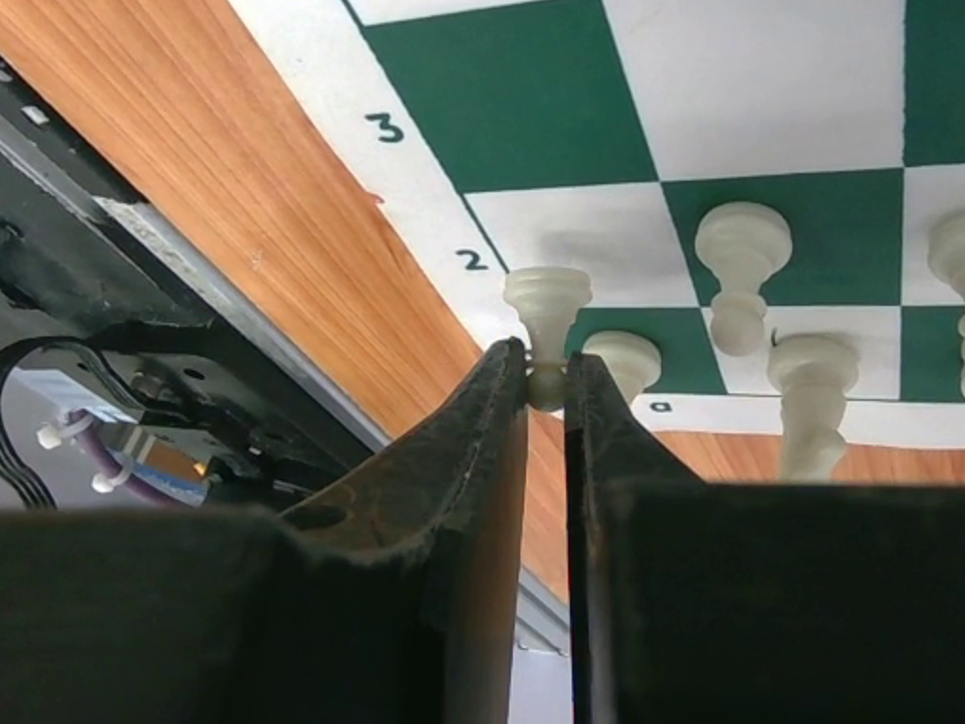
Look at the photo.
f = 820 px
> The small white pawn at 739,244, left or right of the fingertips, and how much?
My estimate is 0.03 metres to the right.
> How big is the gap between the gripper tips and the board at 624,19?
The gap is 0.07 metres.
